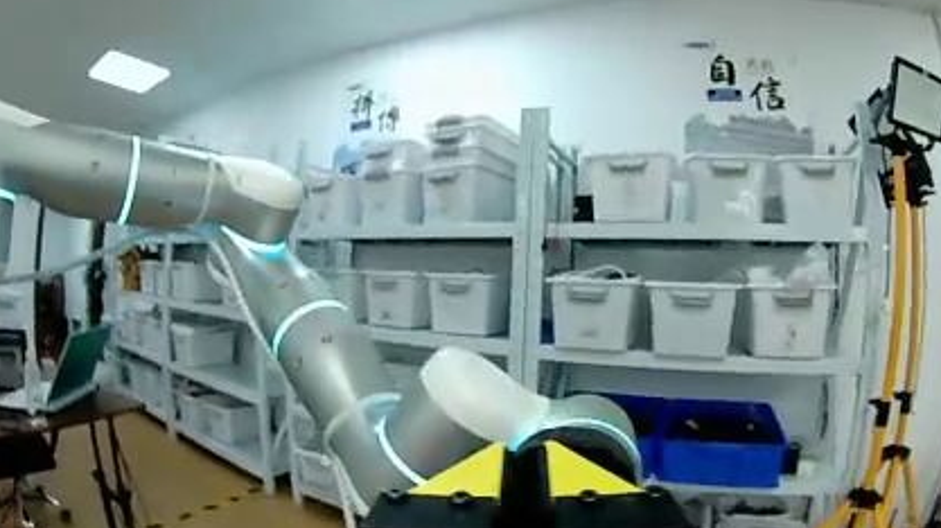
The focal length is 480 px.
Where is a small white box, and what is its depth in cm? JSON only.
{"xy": [465, 301], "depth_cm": 175.2}
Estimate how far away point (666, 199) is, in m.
1.492
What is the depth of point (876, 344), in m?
1.207
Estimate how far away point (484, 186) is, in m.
1.782
